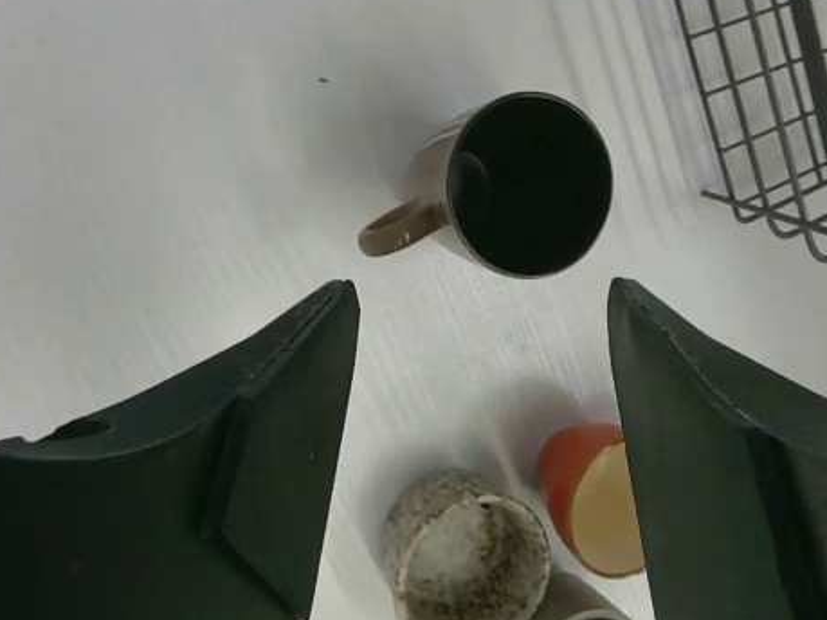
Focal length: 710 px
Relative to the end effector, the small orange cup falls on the right.
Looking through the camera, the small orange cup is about 305 mm away.
